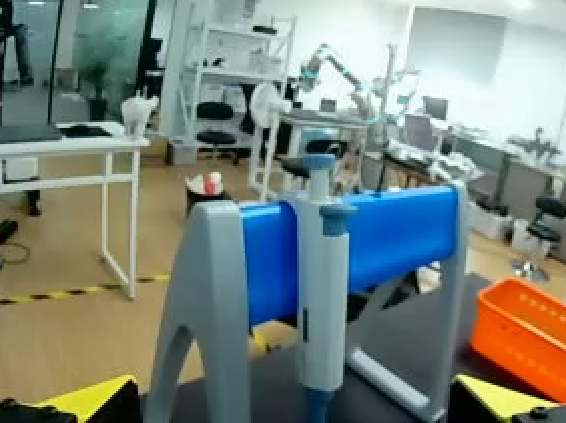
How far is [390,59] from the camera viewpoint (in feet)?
10.09

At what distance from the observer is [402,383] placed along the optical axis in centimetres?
48.3

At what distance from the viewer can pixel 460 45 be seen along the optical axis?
5.24 metres

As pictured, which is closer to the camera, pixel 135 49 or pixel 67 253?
pixel 67 253

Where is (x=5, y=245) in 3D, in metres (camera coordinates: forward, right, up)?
(2.103, -1.622, -0.183)

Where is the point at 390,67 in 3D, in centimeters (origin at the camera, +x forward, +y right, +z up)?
(307.4, 81.7, 111.4)

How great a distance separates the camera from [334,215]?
0.23m

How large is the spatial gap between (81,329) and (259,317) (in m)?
1.65

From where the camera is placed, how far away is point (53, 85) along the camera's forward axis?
484.6cm

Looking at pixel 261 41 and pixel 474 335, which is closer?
pixel 474 335

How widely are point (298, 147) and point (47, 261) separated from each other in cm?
201.8

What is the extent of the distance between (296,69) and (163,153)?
84.36 inches

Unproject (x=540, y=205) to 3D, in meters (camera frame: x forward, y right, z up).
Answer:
(3.031, 2.100, 0.066)

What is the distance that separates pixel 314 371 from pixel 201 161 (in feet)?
14.27

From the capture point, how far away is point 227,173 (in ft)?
13.62

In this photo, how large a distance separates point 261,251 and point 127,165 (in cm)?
401.6

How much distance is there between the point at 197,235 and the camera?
226 mm

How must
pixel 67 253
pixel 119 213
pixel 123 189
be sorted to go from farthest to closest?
1. pixel 123 189
2. pixel 119 213
3. pixel 67 253

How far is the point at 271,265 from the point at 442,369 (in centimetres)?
29.6

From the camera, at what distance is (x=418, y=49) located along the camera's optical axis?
18.830 ft

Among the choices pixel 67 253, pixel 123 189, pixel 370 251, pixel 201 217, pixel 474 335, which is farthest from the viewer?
pixel 123 189

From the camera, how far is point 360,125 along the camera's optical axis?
327.4 cm

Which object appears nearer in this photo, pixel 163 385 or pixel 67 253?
pixel 163 385
